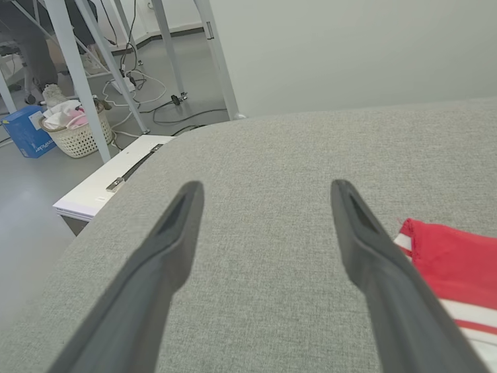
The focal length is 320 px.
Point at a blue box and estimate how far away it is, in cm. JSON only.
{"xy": [32, 139], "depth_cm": 149.3}
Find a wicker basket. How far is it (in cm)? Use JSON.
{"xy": [73, 139], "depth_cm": 133.6}
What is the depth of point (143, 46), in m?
3.001
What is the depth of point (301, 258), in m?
0.248
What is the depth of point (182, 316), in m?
0.236
